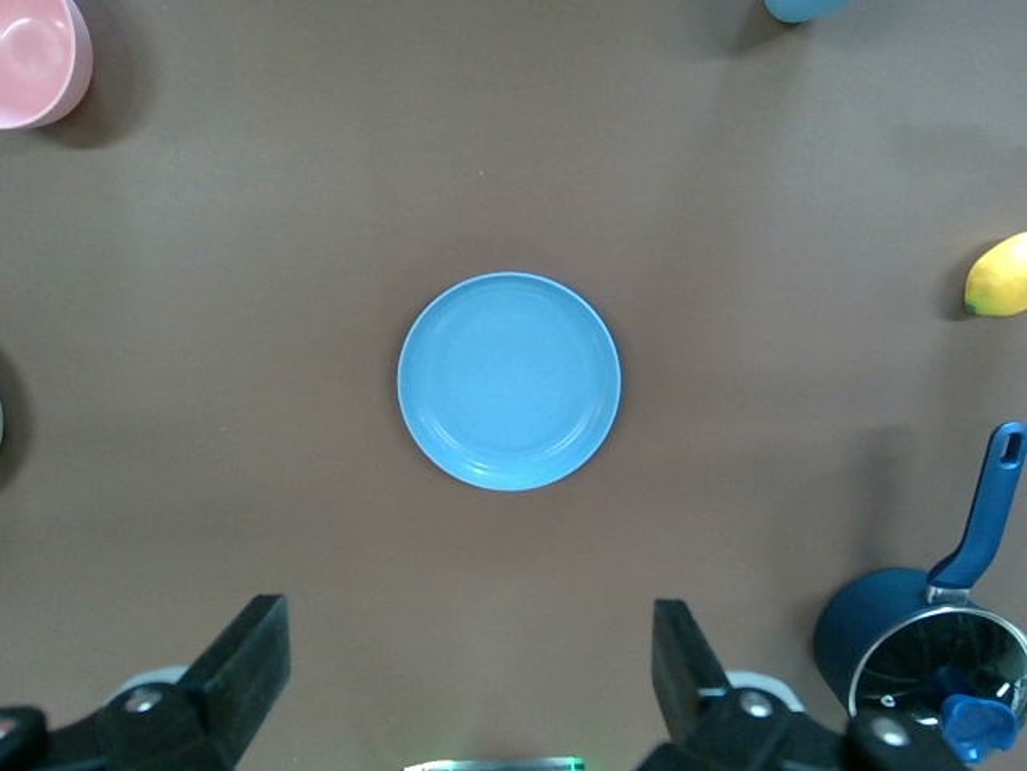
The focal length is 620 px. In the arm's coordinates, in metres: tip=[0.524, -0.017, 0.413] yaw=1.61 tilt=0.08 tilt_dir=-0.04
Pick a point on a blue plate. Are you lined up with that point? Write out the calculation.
Blue plate: pixel (507, 360)
Going straight down, the gripper lands at: (503, 366)
Gap right in the image ≈ 0.004 m
Gap up in the image ≈ 0.006 m
Image right, in the arm's axes = (cos(yaw), sin(yaw)) = (cos(1.61), sin(1.61)) = (-0.039, 0.999)
Image up, in the arm's axes = (-sin(yaw), cos(yaw)) = (-0.999, -0.039)
Move = gap right · image right + gap up · image up = 0.004 · (-0.039, 0.999) + 0.006 · (-0.999, -0.039) = (-0.006, 0.004) m
New position = tip + move = (0.524, -0.017) + (-0.006, 0.004) = (0.518, -0.013) m
Length of the move = √((-0.006)² + 0.004²) = 0.007 m
Lined up (within 0.02 m)? 0.007 < 0.02, so yes
